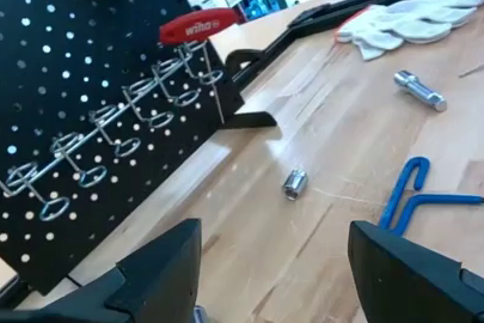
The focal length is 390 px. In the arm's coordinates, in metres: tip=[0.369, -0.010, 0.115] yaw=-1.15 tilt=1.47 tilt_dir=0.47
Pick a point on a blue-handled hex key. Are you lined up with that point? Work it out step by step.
Blue-handled hex key: at (416, 186)
Going straight down, the gripper lands: below the picture
Gap right in the picture ≈ 0.074 m
Gap up in the picture ≈ 0.138 m
Picture right, in the arm's axes = (cos(yaw), sin(yaw)) = (cos(-1.15), sin(-1.15)) = (0.408, -0.913)
Picture up, in the arm's axes = (-sin(yaw), cos(yaw)) = (0.913, 0.408)
Move = gap right × picture right + gap up × picture up = 0.074 × (0.408, -0.913) + 0.138 × (0.913, 0.408) = (0.156, -0.011) m
Goal = tip + move = (0.369, -0.010) + (0.156, -0.011) = (0.525, -0.021) m
Length of the move = √(0.156² + (-0.011)²) = 0.156 m
Lined up (within 0.02 m)? 0.156 ≥ 0.02, so no
